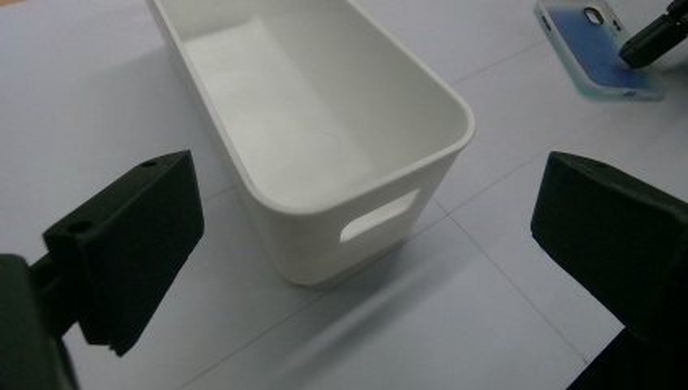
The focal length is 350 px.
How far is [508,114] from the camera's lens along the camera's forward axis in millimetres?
285

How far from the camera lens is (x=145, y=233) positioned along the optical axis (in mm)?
70

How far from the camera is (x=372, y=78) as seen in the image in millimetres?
202

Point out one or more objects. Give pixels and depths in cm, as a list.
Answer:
- white bin [325,161]: 24.6 cm
- phone case [597,54]: 33.7 cm

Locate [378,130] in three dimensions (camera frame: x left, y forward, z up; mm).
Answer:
(-22, 220, 40)

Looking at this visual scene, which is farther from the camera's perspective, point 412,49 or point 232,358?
point 412,49

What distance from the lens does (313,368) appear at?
0.578 feet

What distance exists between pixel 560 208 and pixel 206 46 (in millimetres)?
315

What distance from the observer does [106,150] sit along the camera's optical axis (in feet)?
0.796

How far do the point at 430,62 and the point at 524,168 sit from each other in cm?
12.8

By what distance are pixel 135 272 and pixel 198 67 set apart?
0.269 meters

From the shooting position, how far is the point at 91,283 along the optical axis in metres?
0.058

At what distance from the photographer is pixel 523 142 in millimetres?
270

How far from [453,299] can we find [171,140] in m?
0.216

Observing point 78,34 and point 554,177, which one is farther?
point 78,34

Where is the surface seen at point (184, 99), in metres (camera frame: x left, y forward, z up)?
(0.125, 0.274, 0.074)

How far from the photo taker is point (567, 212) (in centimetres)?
7.7

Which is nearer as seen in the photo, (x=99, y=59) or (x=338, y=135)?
(x=338, y=135)
